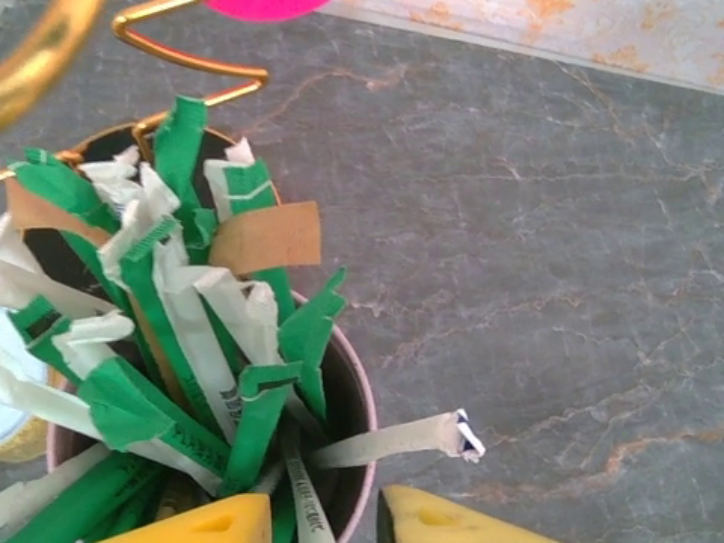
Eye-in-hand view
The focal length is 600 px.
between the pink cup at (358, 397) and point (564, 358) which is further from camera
point (564, 358)
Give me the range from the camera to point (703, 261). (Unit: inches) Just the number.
15.9
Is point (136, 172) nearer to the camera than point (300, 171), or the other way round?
point (136, 172)
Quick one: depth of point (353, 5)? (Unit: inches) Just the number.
17.9
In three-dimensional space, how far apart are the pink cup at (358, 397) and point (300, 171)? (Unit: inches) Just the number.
9.1
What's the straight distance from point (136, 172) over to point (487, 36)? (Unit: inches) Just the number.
14.6
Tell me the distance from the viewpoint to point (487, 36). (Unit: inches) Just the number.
17.9
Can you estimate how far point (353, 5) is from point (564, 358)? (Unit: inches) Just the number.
11.7
